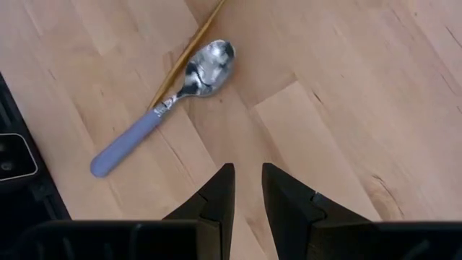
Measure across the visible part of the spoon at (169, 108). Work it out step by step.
Real size ≈ 15.9 cm
Edges: (101, 177), (232, 46)
Size in pixels = √((232 − 101)² + (177 − 46)²) = 185 px
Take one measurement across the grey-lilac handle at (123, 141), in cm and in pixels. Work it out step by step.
Real size ≈ 1.7 cm
Edges: (118, 136), (132, 150)
Size in pixels = √((132 − 118)² + (150 − 136)²) = 20 px
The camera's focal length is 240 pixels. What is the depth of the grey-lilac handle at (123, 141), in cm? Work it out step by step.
Distance = focal length × real size ÷ size in pixels = 240 × 1.7 ÷ 20 = 20.4 cm
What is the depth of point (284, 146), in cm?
18.4
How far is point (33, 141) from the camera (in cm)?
22.5
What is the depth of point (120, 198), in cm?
20.8
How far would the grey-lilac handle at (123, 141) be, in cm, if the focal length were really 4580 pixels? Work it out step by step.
Distance = focal length × real size ÷ size in pixels = 4580 × 1.7 ÷ 20 = 389.3 cm
